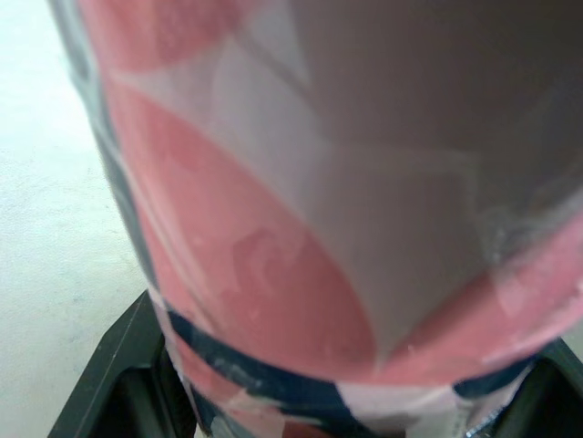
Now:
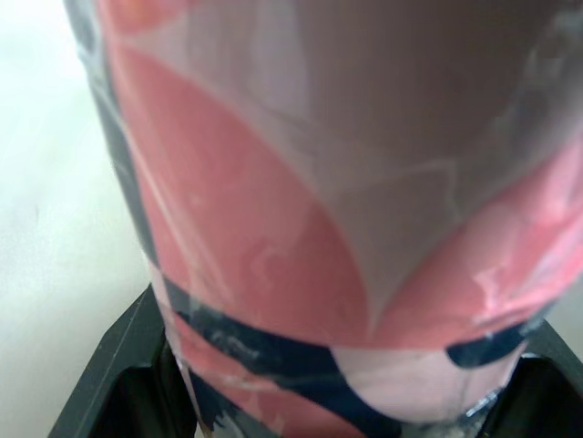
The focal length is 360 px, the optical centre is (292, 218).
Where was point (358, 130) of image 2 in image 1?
out of view
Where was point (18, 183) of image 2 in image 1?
out of view
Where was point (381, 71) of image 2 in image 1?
out of view
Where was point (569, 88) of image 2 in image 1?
out of view
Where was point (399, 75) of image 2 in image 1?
out of view
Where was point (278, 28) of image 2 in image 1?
out of view
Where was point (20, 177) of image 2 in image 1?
out of view
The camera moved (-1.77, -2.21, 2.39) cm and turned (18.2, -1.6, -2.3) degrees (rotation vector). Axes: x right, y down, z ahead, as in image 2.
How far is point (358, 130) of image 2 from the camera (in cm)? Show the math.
In image 1: out of view, so can't triangulate
Depth by eye: about 4.5 cm
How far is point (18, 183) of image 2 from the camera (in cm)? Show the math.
In image 1: out of view, so can't triangulate
Depth by eye: about 10.9 cm
